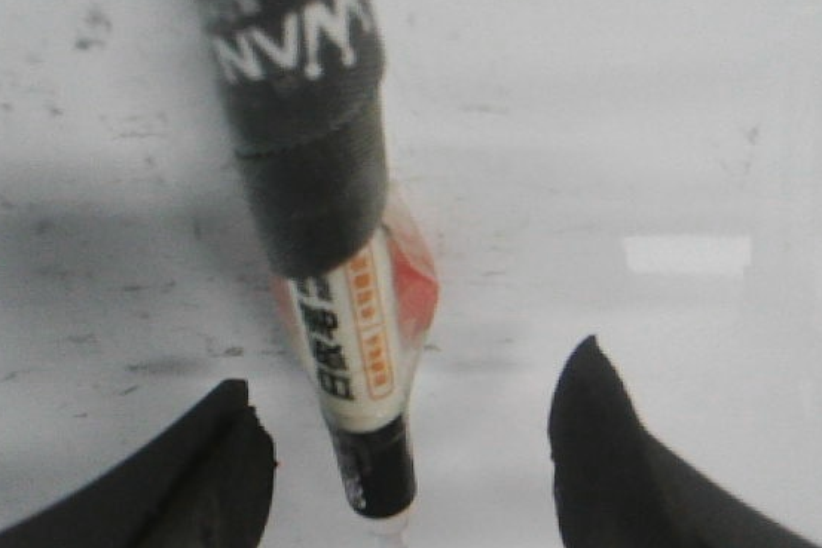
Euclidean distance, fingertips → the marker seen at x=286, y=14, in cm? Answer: approximately 7.3 cm
